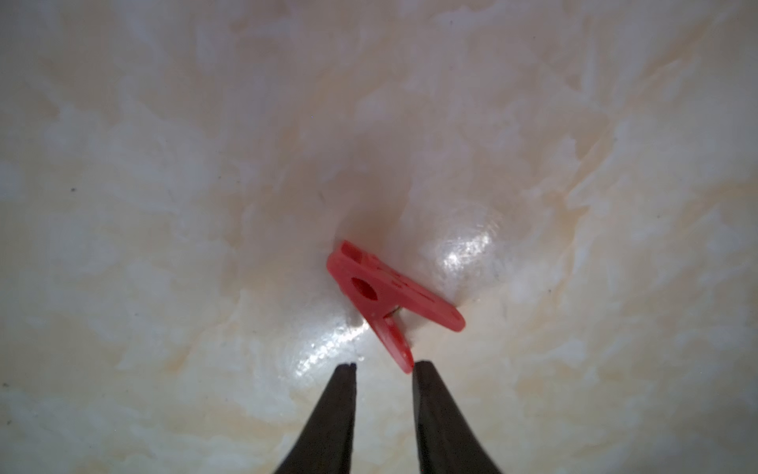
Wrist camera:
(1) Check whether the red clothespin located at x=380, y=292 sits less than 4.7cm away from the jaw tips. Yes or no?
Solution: Yes
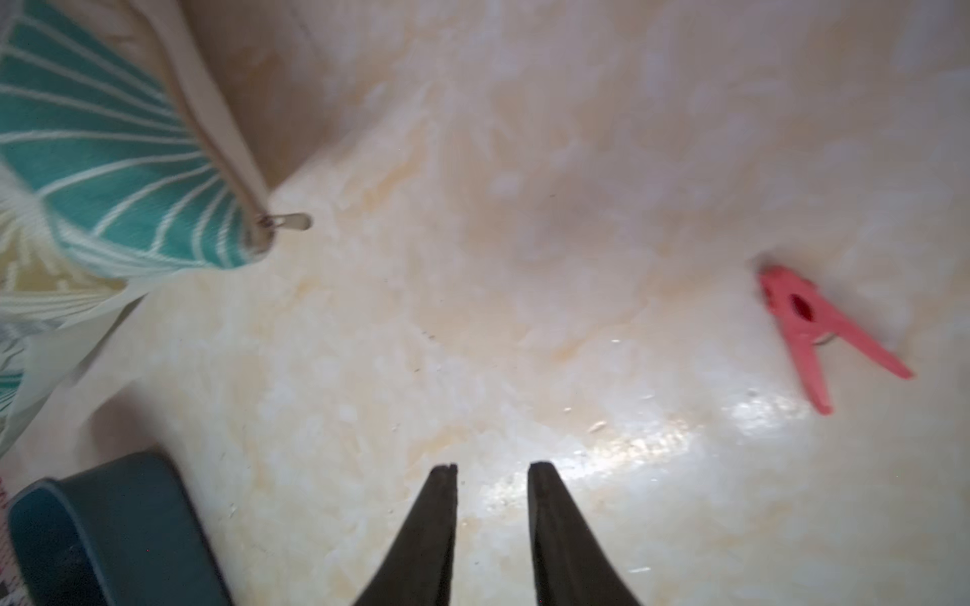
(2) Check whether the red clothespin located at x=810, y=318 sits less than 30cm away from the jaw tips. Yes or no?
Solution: Yes
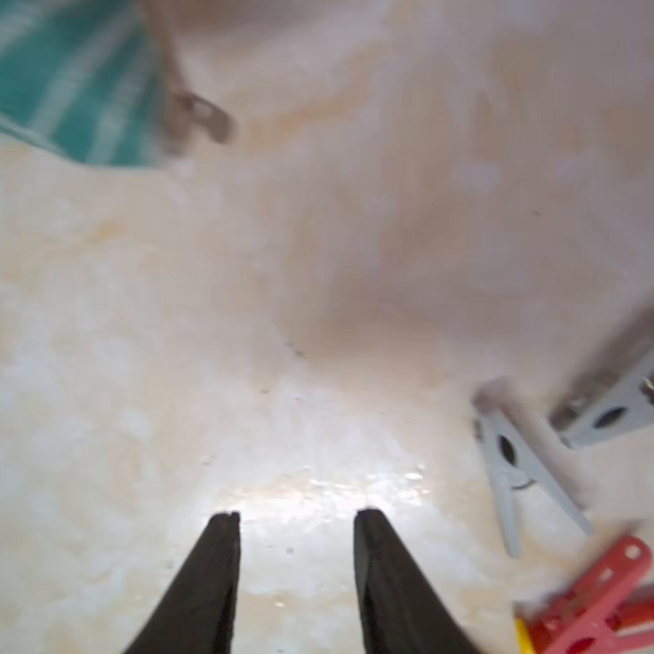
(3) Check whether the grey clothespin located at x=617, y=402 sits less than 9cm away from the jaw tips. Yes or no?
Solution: No
